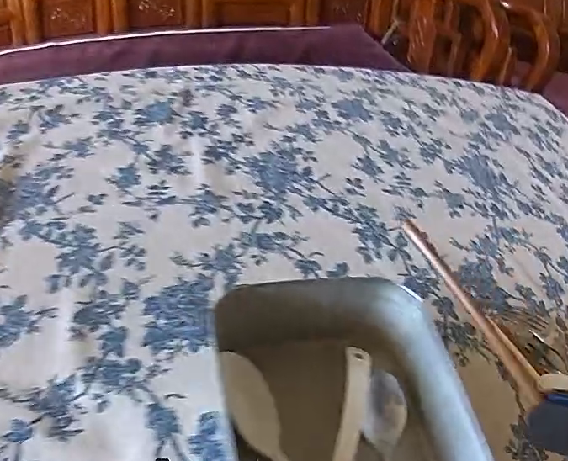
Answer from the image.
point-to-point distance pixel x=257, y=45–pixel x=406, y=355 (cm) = 98
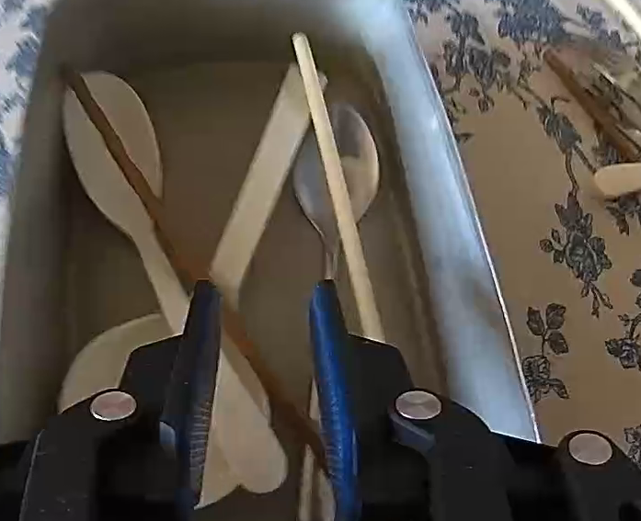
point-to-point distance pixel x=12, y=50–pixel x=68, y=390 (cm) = 17
